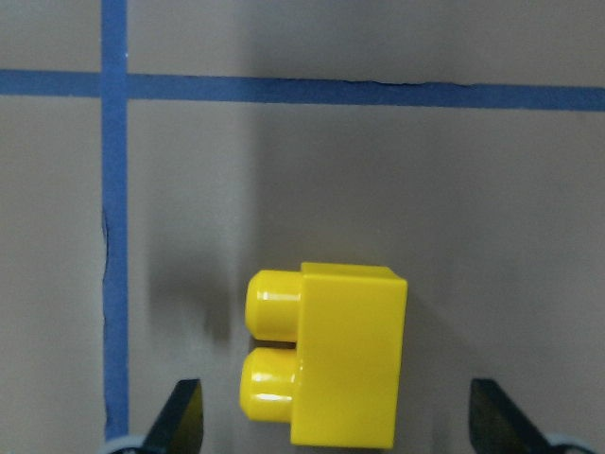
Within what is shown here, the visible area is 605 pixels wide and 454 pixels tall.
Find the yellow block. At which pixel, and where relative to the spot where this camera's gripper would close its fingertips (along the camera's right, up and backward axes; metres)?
(332,364), offset (-0.003, 0.008, 0.001)

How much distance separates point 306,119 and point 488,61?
3.12 inches

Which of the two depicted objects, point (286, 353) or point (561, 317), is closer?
point (286, 353)

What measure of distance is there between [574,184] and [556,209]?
13 mm

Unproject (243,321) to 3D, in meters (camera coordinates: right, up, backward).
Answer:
(-0.026, -0.039, -0.187)

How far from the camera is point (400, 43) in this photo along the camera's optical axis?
18.0 cm

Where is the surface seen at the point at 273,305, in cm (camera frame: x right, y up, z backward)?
(-1.2, -2.8, -16.2)

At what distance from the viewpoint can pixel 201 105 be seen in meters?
0.178

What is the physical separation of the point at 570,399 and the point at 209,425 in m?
0.161

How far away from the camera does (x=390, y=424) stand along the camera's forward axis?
16.2 cm

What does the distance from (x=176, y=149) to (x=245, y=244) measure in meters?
0.048

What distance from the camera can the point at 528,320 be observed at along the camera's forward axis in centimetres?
19.2

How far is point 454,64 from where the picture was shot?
0.595ft

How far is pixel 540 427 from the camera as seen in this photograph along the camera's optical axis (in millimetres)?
196

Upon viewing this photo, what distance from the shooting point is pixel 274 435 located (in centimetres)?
19.2

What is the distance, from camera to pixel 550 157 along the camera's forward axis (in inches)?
7.33
